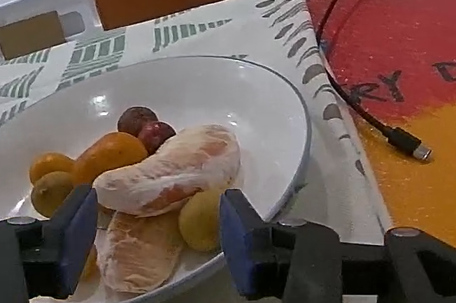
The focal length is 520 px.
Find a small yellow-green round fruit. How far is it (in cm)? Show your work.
Position in the image: (201, 212)
Edge pixels: (197, 250), (201, 191)
Size in the image = √((201 - 197)² + (250 - 191)²) = 59 px
Physical size ≈ 2.6 cm
Depth = focal length × physical size / size in the image = 520 × 2.6 / 59 = 22.9 cm
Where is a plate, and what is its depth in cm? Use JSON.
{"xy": [243, 95], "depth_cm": 28.5}
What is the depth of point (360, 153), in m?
0.23
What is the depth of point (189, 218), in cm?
21.3
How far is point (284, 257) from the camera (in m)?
0.09
